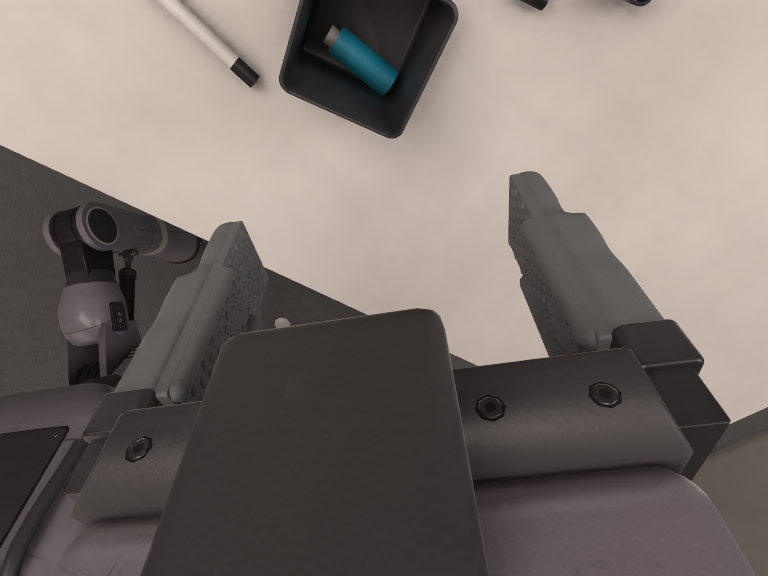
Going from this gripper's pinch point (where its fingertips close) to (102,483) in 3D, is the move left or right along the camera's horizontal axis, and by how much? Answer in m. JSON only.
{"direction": "left", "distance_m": 0.045}

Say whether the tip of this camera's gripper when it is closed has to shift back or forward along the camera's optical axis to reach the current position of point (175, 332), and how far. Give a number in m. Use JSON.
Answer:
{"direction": "back", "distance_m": 0.047}

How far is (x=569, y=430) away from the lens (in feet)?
0.205

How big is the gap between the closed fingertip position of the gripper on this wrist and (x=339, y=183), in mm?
341

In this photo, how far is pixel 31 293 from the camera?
5.129ft

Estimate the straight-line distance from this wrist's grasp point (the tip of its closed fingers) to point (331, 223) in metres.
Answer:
0.368

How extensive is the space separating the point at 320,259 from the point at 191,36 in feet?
0.890

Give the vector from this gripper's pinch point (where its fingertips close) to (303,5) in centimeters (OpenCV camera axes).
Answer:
(-5.1, -16.4, 12.0)

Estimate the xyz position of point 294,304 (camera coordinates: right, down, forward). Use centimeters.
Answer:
(-34.8, 6.4, 163.4)

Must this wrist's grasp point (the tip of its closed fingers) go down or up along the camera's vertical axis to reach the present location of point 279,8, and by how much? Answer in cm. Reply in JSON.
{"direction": "up", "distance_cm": 22.3}

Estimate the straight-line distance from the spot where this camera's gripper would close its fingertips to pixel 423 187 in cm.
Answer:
34.5

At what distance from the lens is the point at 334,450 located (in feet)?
0.141

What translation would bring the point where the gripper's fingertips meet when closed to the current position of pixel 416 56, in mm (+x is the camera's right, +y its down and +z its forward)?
(30, -176, 202)

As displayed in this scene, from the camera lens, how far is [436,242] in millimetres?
537

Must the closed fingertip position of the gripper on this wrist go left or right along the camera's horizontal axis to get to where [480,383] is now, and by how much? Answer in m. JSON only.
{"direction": "right", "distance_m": 0.018}

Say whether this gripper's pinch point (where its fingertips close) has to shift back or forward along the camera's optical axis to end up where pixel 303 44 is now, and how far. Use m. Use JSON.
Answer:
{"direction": "forward", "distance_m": 0.226}

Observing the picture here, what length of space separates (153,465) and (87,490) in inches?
0.43

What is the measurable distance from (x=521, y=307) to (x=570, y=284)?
0.544 m

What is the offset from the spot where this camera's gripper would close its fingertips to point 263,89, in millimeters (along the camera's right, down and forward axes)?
(-116, -173, 254)

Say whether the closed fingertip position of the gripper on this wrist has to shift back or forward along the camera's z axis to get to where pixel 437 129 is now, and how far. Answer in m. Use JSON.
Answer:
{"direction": "forward", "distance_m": 0.285}
